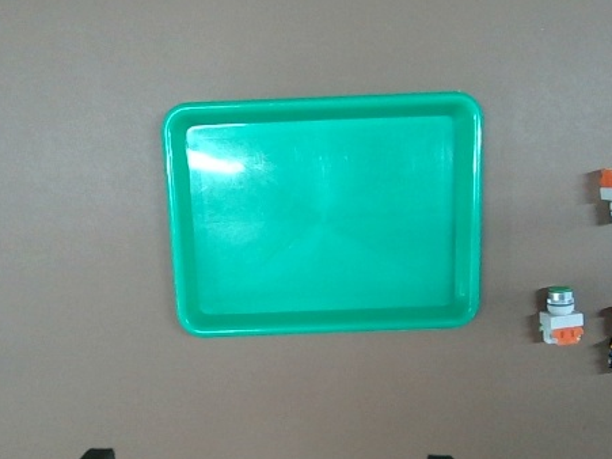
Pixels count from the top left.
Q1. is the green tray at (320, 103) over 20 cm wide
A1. yes

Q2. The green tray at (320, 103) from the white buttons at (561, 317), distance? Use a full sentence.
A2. The distance from the green tray at (320, 103) to the white buttons at (561, 317) is 35.3 cm.

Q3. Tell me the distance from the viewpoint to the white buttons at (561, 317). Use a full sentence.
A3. The depth of the white buttons at (561, 317) is 58.7 cm.

